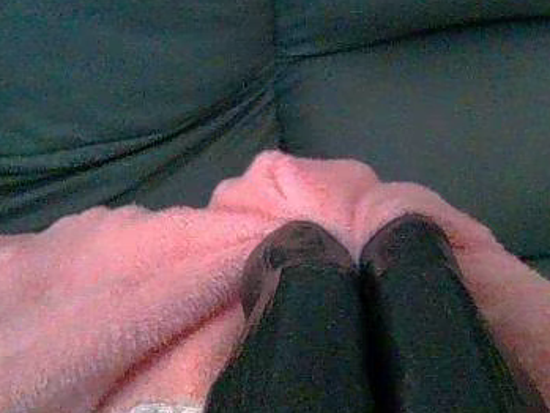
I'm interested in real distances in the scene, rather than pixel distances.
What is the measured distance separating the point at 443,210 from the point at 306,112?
51.2 cm

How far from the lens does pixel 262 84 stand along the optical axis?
598 mm

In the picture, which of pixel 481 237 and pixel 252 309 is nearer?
pixel 252 309

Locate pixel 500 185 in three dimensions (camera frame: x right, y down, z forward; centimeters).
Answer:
(21.8, -2.0, 60.0)

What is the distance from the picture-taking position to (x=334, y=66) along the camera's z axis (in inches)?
23.94

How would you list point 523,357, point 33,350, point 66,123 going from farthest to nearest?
point 66,123 → point 33,350 → point 523,357

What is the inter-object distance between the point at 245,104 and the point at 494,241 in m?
0.50

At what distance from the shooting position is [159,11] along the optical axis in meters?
0.53

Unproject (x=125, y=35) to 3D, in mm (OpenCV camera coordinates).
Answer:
(-124, -142, 526)

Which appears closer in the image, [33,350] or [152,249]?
[33,350]

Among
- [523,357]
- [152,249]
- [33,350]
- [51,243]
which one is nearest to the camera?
[523,357]

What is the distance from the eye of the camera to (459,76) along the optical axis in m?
0.60

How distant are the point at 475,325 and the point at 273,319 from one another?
22 mm

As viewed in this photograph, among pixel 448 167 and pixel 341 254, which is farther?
pixel 448 167

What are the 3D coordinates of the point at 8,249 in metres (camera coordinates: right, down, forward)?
(-0.068, 0.011, 0.163)

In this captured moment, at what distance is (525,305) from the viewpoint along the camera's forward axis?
8.6cm

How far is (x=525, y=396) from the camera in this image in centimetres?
6.2

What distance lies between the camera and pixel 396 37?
0.60 meters

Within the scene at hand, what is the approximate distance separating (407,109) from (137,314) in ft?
1.75

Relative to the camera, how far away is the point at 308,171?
0.421ft

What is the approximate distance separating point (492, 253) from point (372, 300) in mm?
35

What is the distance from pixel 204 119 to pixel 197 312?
19.22 inches

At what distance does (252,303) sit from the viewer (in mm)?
86
